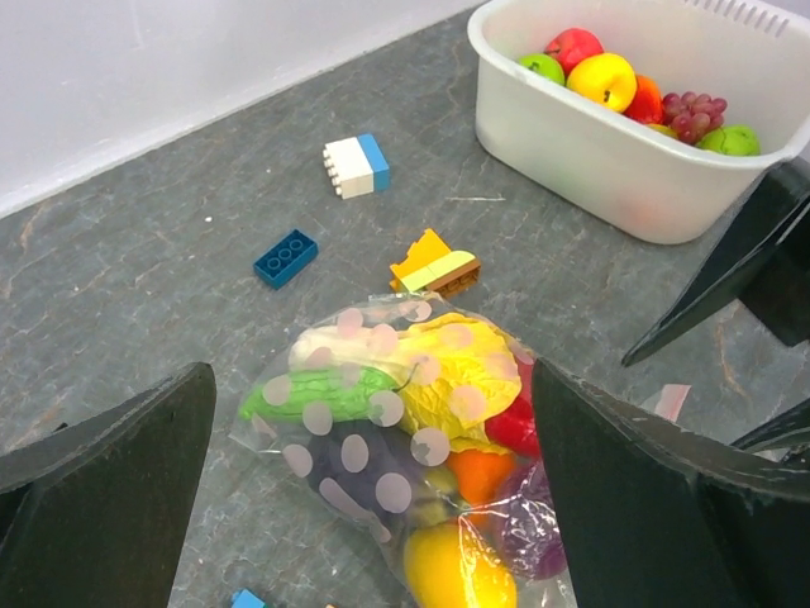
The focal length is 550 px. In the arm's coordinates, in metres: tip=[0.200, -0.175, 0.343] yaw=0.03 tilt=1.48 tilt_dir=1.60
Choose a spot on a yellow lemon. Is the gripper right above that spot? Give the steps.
Yellow lemon: at (457, 573)
Spot straight below the gripper: (381, 568)
Offset right in the picture ≈ 0.051 m
Offset up in the picture ≈ -0.014 m
Picture right, in the arm's axes = (cos(yaw), sin(yaw)) = (cos(0.03), sin(0.03)) = (1.000, 0.030)
Picture up, in the arm's axes = (-sin(yaw), cos(yaw)) = (-0.030, 1.000)
Move = offset right × picture right + offset up × picture up = 0.051 × (1.000, 0.030) + (-0.014) × (-0.030, 1.000) = (0.051, -0.012) m
Goal = tip + move = (0.200, -0.175) + (0.051, -0.012) = (0.251, -0.187) m
Length of the move = √(0.051² + (-0.012)²) = 0.052 m
Lined up (within 0.02 m)? 0.052 ≥ 0.02, so no
